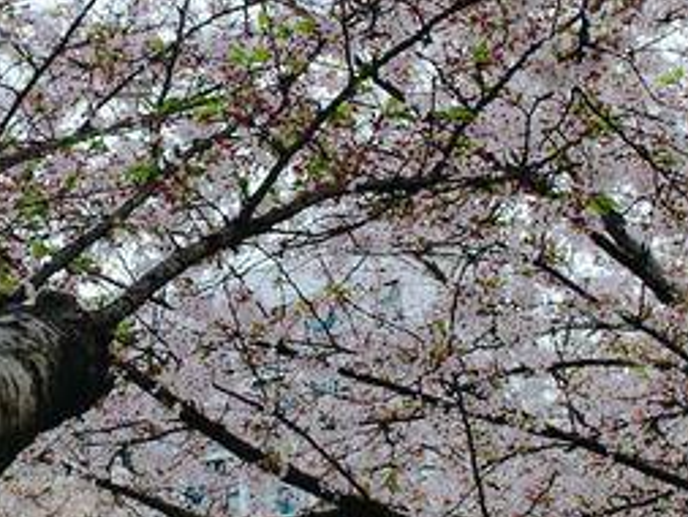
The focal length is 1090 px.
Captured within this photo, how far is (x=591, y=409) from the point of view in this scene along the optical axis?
30.8 feet

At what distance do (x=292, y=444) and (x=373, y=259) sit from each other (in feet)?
4.77

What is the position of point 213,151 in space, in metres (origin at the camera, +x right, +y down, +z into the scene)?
(-0.67, -0.55, 5.50)

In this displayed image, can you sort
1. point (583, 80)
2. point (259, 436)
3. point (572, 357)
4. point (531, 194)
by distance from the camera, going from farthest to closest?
point (572, 357) > point (259, 436) > point (531, 194) > point (583, 80)

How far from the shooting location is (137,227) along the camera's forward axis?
19.7 feet

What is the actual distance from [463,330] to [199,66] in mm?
2913

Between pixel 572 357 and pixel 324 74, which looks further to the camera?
pixel 572 357

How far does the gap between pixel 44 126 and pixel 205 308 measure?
1.94 m

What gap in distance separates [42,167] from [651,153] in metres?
3.36

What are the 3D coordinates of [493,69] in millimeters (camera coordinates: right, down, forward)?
(699, -910, 5393)

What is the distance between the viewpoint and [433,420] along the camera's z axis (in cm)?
793

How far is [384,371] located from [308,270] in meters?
0.92

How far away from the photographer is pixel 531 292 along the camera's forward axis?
7.87m

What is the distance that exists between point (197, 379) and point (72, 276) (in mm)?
2032

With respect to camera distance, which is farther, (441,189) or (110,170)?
(110,170)

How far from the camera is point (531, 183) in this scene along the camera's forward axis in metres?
5.23

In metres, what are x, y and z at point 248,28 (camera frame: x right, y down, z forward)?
(-0.53, -1.28, 6.03)

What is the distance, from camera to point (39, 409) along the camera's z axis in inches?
112

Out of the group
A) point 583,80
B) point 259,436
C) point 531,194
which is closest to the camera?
point 583,80

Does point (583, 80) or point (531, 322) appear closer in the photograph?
point (583, 80)

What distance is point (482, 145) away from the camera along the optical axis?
591 cm

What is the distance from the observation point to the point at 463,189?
5509 mm

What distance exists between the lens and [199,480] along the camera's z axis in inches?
342
